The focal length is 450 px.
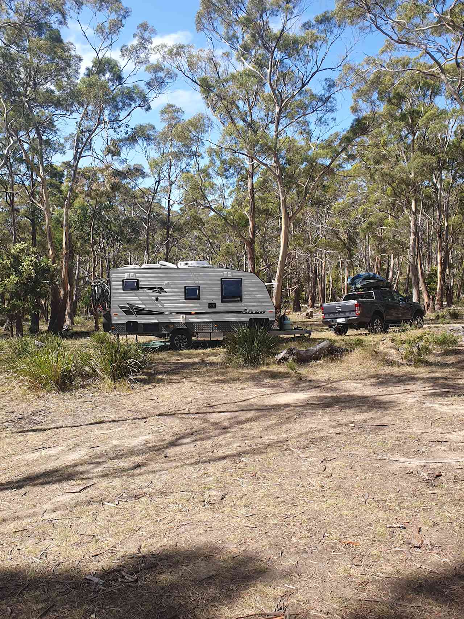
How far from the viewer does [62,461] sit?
4973mm

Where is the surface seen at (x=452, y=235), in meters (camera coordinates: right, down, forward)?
(15.50, -5.22, 31.55)

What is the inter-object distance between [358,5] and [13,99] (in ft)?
51.0

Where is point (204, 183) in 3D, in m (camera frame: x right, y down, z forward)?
(-1.56, -7.18, 25.55)

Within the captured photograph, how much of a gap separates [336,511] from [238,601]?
49.2 inches

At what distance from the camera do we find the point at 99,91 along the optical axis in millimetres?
22422

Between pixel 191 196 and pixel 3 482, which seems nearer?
pixel 3 482

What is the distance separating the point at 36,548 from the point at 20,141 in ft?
68.5

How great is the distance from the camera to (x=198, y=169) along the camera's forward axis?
24891 mm

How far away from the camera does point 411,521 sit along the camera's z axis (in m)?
3.33

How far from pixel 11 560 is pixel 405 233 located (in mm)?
29777

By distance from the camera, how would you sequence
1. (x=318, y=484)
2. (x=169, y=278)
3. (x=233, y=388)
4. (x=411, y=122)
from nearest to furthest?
(x=318, y=484)
(x=233, y=388)
(x=169, y=278)
(x=411, y=122)

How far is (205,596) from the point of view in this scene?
2635 mm

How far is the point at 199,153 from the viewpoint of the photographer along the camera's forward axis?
2486 centimetres

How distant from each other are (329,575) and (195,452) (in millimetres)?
2609

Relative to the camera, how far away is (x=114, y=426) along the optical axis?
6.27m

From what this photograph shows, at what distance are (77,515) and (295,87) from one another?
20.7 meters

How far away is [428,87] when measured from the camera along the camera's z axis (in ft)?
80.1

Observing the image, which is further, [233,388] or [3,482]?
[233,388]

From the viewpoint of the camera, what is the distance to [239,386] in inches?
347

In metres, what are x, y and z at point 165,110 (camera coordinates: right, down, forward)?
(-4.26, -12.70, 28.61)

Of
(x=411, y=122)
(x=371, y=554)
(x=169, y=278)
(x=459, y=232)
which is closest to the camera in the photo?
(x=371, y=554)
